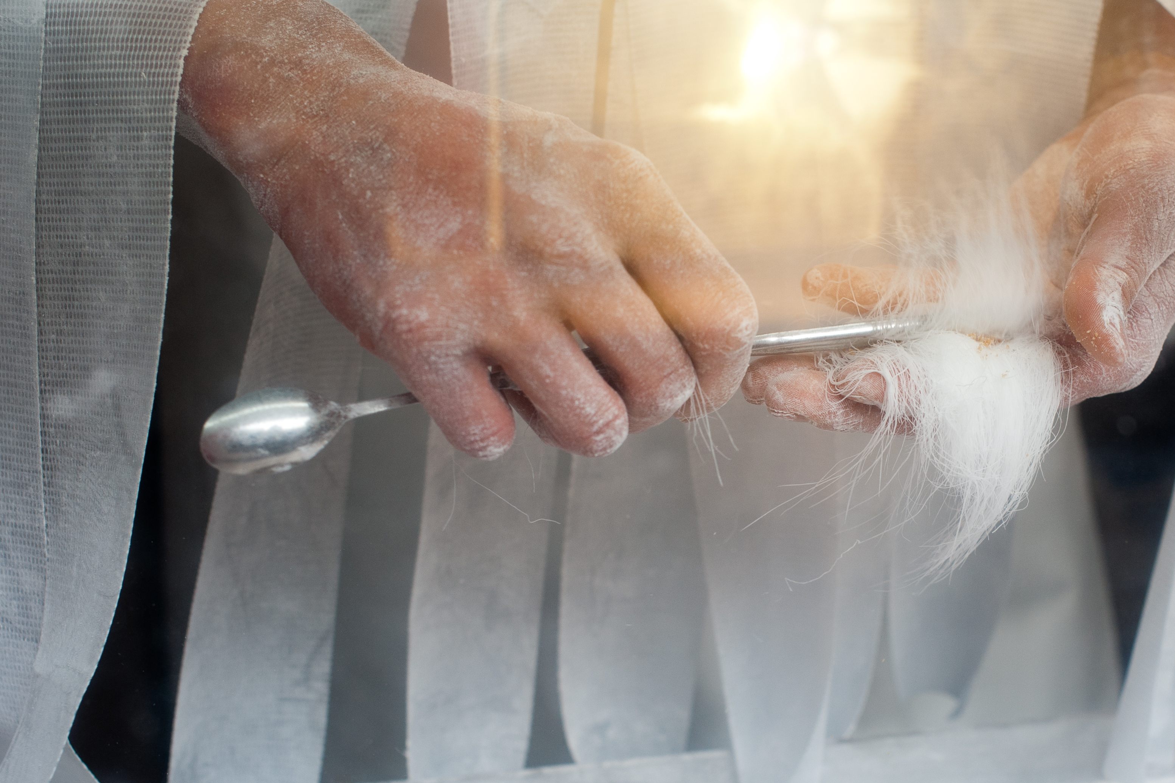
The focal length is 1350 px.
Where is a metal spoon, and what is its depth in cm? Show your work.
Location: (317, 417)
Endpoints: (202, 441), (915, 319)
Size in pixels = sqrt((915 - 202)^2 + (441 - 319)^2) = 723 px
Real size: about 19.0 cm
Depth = focal length * real size / size in pixels = 1350 * 19.0 / 723 = 35.5 cm
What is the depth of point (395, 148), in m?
0.354
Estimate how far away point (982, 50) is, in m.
0.481
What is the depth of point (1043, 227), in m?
0.478
